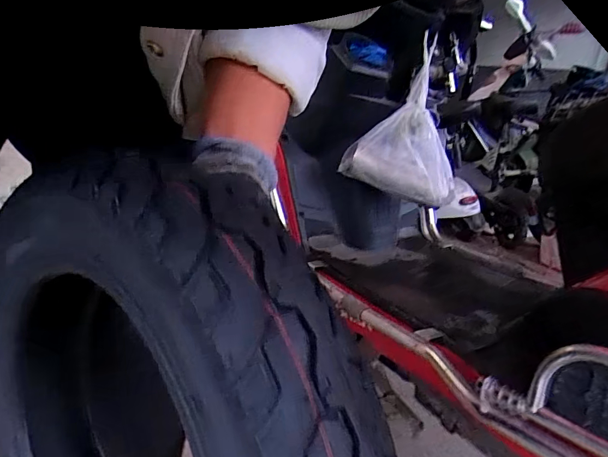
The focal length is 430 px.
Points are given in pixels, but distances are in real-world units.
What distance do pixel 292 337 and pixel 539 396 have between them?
1.141 feet

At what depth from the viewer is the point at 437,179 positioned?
2.709ft

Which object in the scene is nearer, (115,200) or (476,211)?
(115,200)

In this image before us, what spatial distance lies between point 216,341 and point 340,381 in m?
0.051

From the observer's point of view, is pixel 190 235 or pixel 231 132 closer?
pixel 190 235

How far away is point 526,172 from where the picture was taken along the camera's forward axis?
1.794 meters

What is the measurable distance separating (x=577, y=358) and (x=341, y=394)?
0.986 feet

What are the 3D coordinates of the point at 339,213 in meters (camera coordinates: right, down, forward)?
(0.076, -0.032, 0.925)

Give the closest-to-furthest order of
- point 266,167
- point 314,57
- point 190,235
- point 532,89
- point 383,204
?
point 190,235 < point 266,167 < point 314,57 < point 383,204 < point 532,89

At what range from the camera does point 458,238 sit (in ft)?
5.713

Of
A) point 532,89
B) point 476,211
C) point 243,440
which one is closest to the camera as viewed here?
point 243,440

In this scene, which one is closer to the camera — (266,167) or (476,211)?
(266,167)

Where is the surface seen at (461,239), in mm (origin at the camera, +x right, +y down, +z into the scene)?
(625, 44, 1718)

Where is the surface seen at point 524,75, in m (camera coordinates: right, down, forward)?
(0.937, -0.650, 1.836)

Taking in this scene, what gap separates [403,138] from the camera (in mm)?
821

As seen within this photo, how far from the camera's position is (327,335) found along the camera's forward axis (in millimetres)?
179

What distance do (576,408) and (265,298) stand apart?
1.189ft

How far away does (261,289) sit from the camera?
17.8 cm

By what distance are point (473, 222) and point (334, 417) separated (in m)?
1.685

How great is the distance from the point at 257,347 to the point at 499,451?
1.950ft

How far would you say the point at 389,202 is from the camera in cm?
97.7

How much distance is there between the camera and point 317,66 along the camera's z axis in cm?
37.2

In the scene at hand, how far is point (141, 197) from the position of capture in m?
0.202
